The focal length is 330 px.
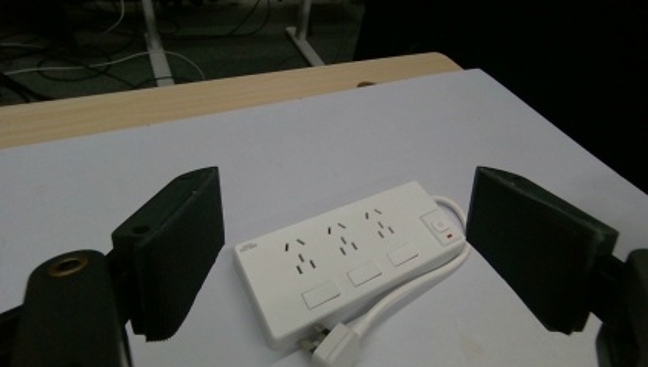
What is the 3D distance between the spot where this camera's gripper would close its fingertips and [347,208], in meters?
0.22

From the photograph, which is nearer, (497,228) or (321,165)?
(497,228)

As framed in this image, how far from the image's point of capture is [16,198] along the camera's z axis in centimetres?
29.4

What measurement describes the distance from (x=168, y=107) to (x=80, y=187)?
0.534ft

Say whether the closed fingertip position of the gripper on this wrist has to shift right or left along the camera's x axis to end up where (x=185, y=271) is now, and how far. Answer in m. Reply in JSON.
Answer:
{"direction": "left", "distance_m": 0.042}

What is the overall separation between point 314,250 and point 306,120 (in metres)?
0.20

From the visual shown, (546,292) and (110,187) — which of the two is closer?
(546,292)

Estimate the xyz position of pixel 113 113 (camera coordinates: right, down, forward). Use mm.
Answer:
(-262, -87, 411)

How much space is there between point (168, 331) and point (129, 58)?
176.9 cm

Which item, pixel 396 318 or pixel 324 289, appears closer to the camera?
pixel 324 289

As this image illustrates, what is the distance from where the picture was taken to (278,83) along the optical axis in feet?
1.69

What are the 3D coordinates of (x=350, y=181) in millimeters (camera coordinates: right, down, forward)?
(31, -3, 387)

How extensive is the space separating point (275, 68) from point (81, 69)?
2.774ft

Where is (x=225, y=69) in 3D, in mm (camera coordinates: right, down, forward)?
(-478, -554, 1603)

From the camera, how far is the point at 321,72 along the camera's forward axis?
555 millimetres

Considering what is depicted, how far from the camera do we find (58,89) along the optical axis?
1.30 metres

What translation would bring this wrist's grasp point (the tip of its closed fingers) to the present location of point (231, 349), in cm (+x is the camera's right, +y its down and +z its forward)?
(-8.1, 12.0, 14.2)

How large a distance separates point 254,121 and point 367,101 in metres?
0.17

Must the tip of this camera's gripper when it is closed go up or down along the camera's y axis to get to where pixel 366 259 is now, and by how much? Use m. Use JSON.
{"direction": "down", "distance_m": 0.060}

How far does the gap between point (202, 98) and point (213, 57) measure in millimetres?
1351

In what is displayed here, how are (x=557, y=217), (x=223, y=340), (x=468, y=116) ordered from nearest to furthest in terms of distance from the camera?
1. (x=557, y=217)
2. (x=223, y=340)
3. (x=468, y=116)

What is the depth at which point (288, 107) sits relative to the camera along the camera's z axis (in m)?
0.45

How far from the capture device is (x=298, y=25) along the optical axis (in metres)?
1.82

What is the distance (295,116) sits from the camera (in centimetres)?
44.1

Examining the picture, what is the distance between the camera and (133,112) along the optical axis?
0.42 m

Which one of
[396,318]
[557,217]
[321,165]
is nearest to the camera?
[557,217]

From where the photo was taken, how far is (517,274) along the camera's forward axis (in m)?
0.09
